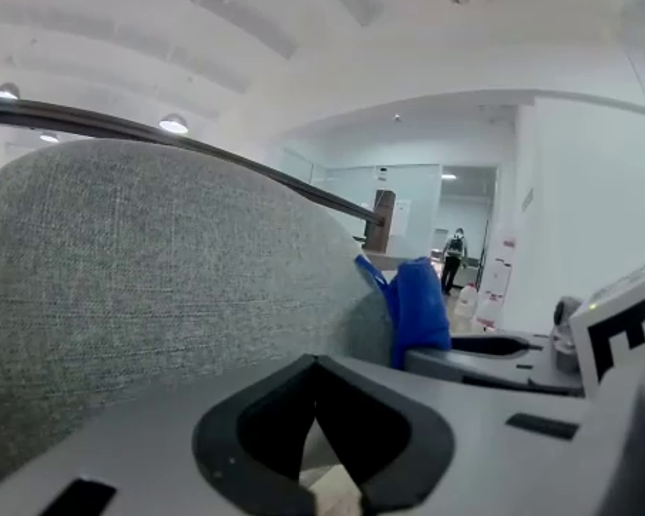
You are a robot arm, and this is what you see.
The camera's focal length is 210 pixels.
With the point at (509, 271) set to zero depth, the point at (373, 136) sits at 1.79 m.
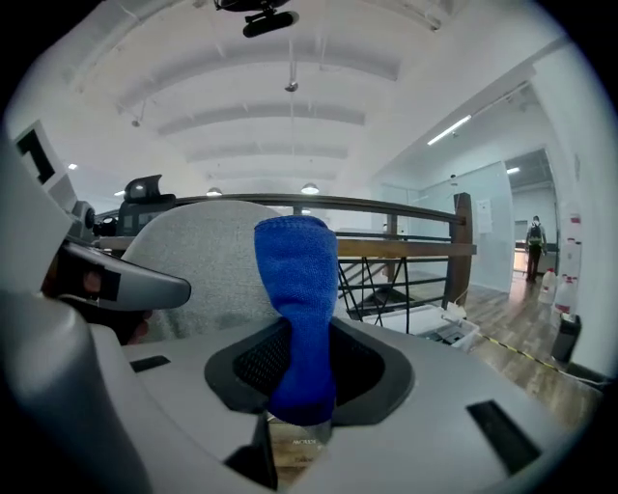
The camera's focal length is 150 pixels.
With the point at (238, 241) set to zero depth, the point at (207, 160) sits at 3.69 m.
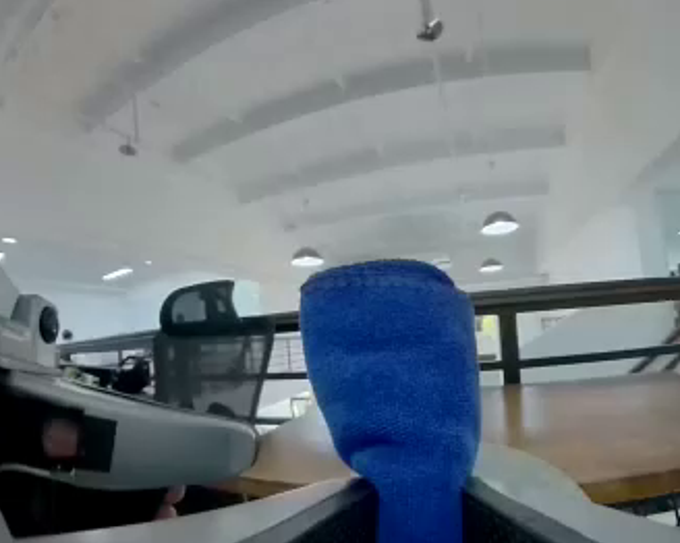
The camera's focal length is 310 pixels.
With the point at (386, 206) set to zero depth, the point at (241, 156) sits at -1.13 m.
